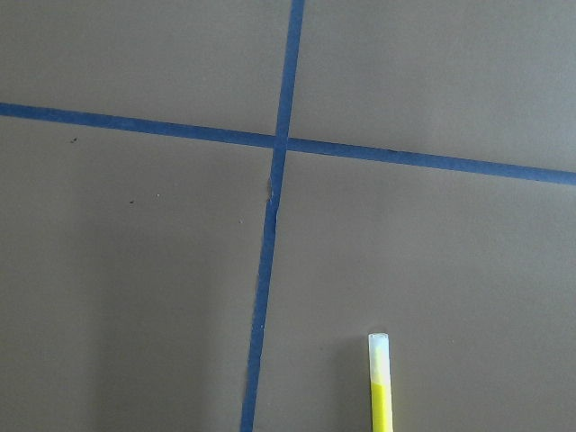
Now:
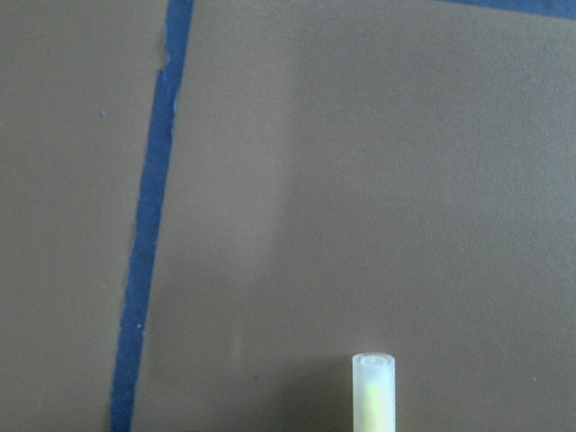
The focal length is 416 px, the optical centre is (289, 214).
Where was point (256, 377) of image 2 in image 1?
[320, 348]
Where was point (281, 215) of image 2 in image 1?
[330, 268]
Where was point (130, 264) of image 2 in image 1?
[256, 295]
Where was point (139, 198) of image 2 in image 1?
[259, 262]
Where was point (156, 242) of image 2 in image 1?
[269, 284]
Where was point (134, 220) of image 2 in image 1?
[258, 274]
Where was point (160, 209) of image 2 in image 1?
[270, 267]
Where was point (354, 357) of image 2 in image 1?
[369, 335]
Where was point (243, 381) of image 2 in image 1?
[314, 350]
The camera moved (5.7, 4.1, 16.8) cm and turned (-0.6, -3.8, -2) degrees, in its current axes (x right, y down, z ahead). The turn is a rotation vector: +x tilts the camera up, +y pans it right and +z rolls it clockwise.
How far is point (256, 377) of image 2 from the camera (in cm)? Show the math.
Same point in image 1: (320, 348)
Lens distortion: small
Corrected for the turn = (320, 348) rotated by (0.6, 3.8, 2) degrees = (343, 346)
Disparity in x = 343 − 256 = 87 px
Pixels from centre = 343 − 289 = 54 px
Depth = (focal length × move right − pixels from centre × move ahead) / disparity = (416 × 5.7 − 54 × 16.8) / 87 = (2371.2 − 907.2) / 87 = 1464 / 87 = 16.8 cm
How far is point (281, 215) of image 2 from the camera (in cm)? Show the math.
Same point in image 1: (330, 268)
Lens distortion: small
Corrected for the turn = (330, 268) rotated by (0.6, 3.8, 2) degrees = (356, 266)
Disparity in x = 356 − 281 = 75 px
Pixels from centre = 356 − 289 = 67 px
Depth = (focal length × move right − pixels from centre × move ahead) / disparity = (416 × 5.7 − 67 × 16.8) / 75 = (2371.2 − 1125.6) / 75 = 1245.6 / 75 = 16.6 cm
